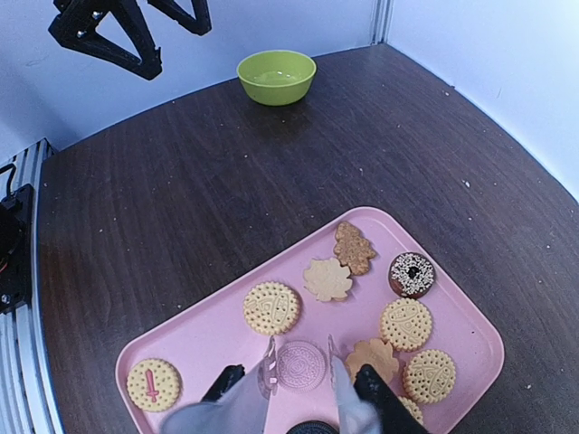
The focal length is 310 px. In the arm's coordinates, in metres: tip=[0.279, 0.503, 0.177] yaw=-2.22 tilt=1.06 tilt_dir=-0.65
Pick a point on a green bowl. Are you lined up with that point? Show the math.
Green bowl: at (276, 77)
Spot straight below the gripper: (298, 398)
Offset right in the picture ≈ -0.027 m
Offset up in the picture ≈ 0.431 m
Picture right, in the arm's axes = (cos(yaw), sin(yaw)) = (cos(-2.22), sin(-2.22)) = (-0.605, -0.797)
Picture up, in the arm's axes = (-sin(yaw), cos(yaw)) = (0.797, -0.605)
Move = offset right * picture right + offset up * picture up = -0.027 * (-0.605, -0.797) + 0.431 * (0.797, -0.605) = (0.360, -0.239) m
Goal = tip + move = (0.279, 0.503) + (0.360, -0.239) = (0.639, 0.264) m
Distance to move = sqrt(0.360^2 + (-0.239)^2) = 0.432 m
Lined up (within 0.02 m)? 0.432 >= 0.02, so no
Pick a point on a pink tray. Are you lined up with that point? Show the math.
Pink tray: at (208, 338)
Spot straight below the gripper: (298, 398)
Offset right in the picture ≈ -0.077 m
Offset up in the picture ≈ 0.051 m
Picture right, in the arm's axes = (cos(yaw), sin(yaw)) = (cos(-2.22), sin(-2.22)) = (-0.605, -0.797)
Picture up, in the arm's axes = (-sin(yaw), cos(yaw)) = (0.797, -0.605)
Move = offset right * picture right + offset up * picture up = -0.077 * (-0.605, -0.797) + 0.051 * (0.797, -0.605) = (0.087, 0.031) m
Goal = tip + move = (0.279, 0.503) + (0.087, 0.031) = (0.366, 0.534) m
Distance to move = sqrt(0.087^2 + 0.031^2) = 0.092 m
Lined up (within 0.02 m)? 0.092 >= 0.02, so no
